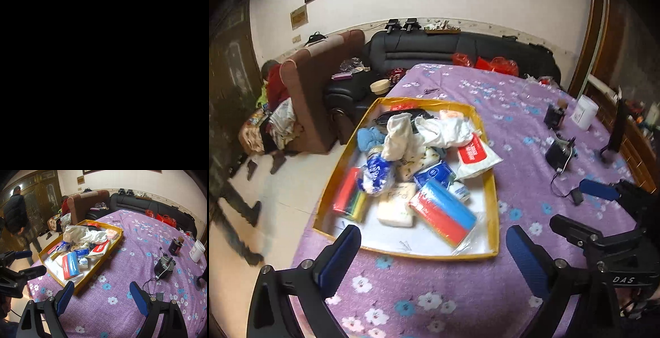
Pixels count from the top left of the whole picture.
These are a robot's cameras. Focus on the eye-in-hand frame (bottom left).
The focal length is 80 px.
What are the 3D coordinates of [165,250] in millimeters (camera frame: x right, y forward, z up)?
(288, 292, 20)

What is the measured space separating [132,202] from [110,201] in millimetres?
493

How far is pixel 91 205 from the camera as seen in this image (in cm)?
133.7

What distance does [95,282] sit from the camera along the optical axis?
22.6cm

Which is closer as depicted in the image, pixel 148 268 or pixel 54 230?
pixel 148 268

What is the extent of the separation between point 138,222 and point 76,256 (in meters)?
0.47

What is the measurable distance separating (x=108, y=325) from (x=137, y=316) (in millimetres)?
78

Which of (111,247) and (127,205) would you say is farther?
(127,205)

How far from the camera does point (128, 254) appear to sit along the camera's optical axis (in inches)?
11.63

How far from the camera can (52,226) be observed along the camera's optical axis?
1.98m

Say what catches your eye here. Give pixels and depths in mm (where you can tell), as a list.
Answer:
- dark jar [175,246]
- small motor [163,267]: 188 mm
- red-and-blue pack [69,265]: 222 mm
- tray [103,261]: 257 mm
- black stand [198,281]
- person [17,214]

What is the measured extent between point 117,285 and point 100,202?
5.719ft

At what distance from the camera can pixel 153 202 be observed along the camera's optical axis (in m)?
1.01

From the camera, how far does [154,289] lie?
193 millimetres

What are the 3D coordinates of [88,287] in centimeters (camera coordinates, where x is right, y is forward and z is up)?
(-4.2, 21.6, -9.5)

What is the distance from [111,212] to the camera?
1470 mm

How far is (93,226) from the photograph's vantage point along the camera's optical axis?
353 millimetres

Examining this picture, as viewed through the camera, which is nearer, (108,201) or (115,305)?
(115,305)
